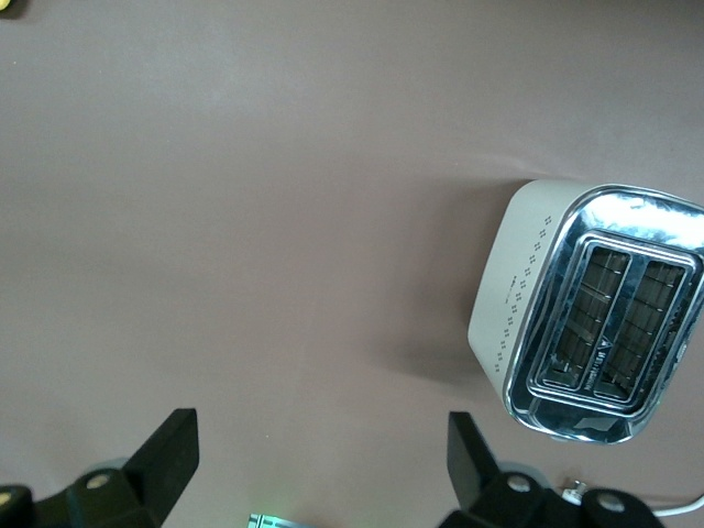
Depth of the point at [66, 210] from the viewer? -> 55.6 centimeters
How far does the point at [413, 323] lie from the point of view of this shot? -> 58.4 centimeters
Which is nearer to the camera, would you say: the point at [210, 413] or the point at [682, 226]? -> the point at [682, 226]
